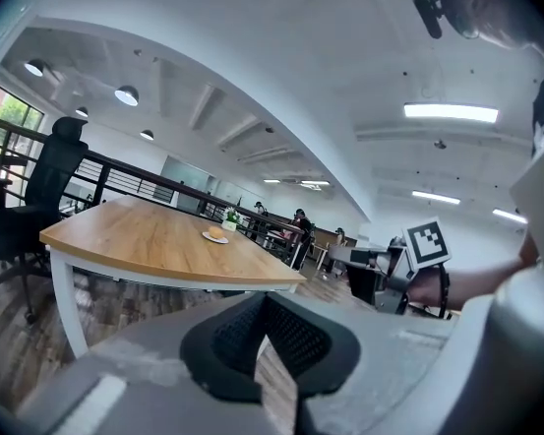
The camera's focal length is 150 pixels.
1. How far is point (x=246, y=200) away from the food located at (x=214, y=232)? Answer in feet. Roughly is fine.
18
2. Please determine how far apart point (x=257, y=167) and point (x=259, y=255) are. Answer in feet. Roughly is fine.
20
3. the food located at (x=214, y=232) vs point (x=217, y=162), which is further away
point (x=217, y=162)
